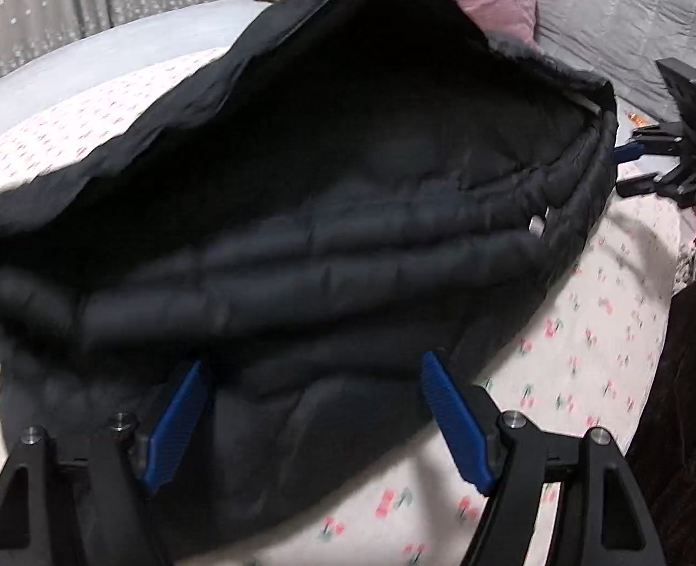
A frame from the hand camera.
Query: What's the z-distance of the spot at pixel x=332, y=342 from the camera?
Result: It's 4.6 inches away.
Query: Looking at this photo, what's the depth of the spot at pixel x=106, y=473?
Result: Estimated at 1.9 inches.
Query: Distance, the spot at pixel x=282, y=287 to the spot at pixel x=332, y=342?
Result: Somewhere around 1.1 inches.
